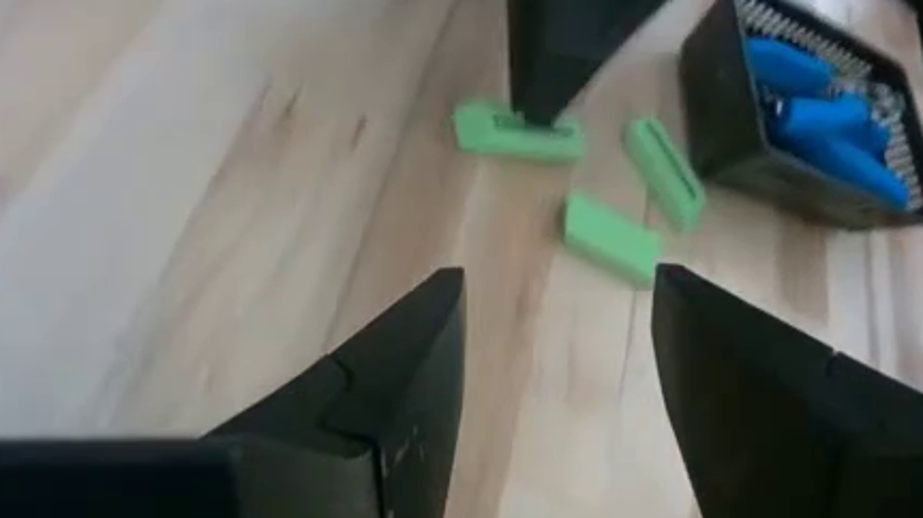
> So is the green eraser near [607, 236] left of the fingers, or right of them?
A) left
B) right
B
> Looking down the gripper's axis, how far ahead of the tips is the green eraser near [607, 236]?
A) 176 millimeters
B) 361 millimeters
A
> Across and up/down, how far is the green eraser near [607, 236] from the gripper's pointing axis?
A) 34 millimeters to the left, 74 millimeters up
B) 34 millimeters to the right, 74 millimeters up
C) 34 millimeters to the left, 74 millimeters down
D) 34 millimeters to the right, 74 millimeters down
D
